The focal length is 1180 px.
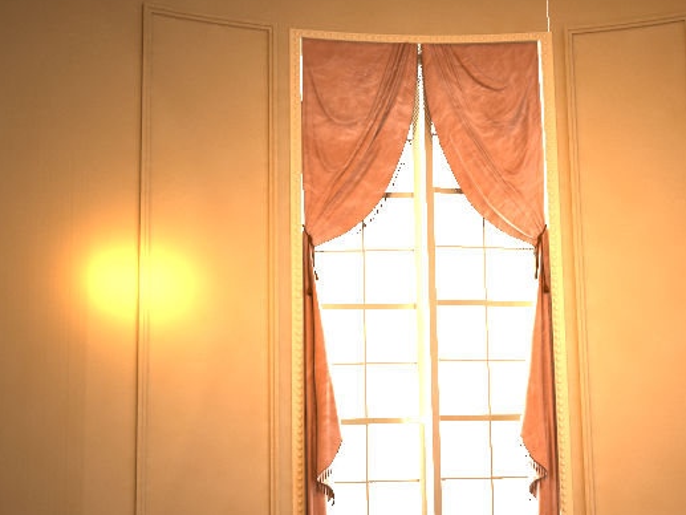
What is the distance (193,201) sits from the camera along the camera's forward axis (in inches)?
240

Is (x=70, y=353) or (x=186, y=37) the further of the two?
(x=186, y=37)

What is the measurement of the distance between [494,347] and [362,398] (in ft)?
2.49

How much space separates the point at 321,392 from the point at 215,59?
1832mm

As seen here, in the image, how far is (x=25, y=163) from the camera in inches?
226

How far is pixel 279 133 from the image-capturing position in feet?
20.7

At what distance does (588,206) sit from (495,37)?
1079mm

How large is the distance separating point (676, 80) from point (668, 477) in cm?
210

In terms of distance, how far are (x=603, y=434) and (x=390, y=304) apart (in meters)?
1.34

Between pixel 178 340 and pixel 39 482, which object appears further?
pixel 178 340

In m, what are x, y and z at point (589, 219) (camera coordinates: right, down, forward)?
(1.31, -0.20, 6.18)

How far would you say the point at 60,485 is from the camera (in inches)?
218

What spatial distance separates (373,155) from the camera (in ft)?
20.8

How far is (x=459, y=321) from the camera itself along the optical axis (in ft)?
20.7

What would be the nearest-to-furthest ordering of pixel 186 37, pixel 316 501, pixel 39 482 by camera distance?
pixel 39 482 < pixel 316 501 < pixel 186 37

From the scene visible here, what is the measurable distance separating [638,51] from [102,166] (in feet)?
9.38

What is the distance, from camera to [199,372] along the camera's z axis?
592 centimetres

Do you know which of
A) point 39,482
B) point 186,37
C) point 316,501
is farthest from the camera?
point 186,37

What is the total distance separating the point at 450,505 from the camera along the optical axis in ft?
19.9

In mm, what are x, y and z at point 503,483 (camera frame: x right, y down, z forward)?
(849, 1201, 6147)

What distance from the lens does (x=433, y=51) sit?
6529 mm

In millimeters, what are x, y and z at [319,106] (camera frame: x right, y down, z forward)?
(-120, -801, 6387)

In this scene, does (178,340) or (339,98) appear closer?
(178,340)
